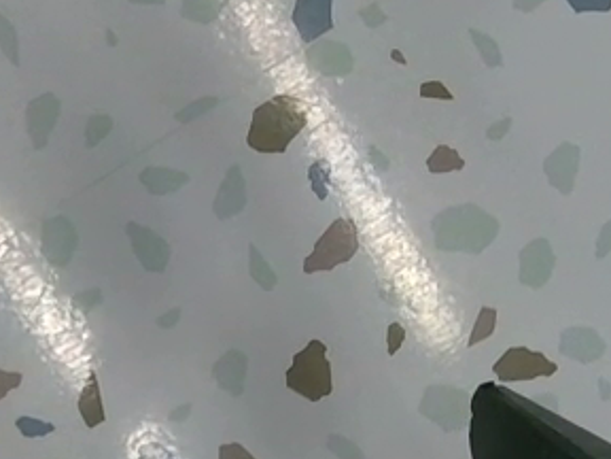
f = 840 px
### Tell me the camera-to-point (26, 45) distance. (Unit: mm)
235 mm

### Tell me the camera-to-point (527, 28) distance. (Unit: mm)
254 mm

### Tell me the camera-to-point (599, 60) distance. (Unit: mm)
259 mm

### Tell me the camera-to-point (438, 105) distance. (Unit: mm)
254 mm

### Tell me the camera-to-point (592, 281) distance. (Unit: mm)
271 mm

